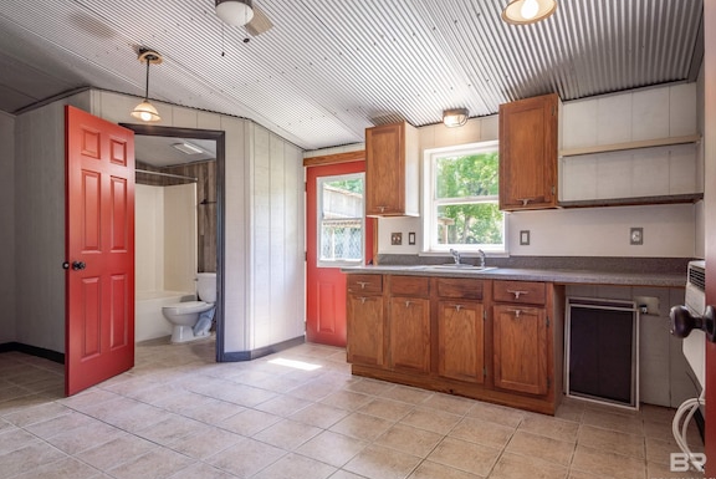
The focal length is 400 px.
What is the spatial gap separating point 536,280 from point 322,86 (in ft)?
7.14

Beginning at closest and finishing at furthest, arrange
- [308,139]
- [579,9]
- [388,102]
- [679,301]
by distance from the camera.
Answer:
[579,9] < [679,301] < [388,102] < [308,139]

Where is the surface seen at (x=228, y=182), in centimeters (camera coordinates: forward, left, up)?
(384, 125, 55)

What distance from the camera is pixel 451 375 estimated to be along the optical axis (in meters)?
2.94

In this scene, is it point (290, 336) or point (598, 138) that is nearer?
point (598, 138)

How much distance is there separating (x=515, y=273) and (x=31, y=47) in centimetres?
391

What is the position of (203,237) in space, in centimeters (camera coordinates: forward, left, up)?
(534, 206, 3)

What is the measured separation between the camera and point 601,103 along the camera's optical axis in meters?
2.95

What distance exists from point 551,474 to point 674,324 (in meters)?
1.48

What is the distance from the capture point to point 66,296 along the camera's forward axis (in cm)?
291

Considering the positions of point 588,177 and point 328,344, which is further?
point 328,344

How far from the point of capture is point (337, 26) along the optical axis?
8.43ft

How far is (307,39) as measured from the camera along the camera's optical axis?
269 centimetres

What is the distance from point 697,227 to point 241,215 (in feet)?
11.6

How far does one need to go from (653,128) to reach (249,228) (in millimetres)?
3343

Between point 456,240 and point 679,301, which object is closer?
point 679,301

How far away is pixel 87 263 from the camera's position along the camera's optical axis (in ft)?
10.1

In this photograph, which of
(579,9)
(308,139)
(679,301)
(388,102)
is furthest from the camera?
(308,139)

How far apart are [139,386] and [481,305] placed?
8.84 ft

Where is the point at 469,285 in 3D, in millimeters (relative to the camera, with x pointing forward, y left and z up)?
(2892, -799, -332)

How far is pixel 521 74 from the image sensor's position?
111 inches

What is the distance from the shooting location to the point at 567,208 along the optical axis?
10.0 ft

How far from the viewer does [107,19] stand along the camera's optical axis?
261cm
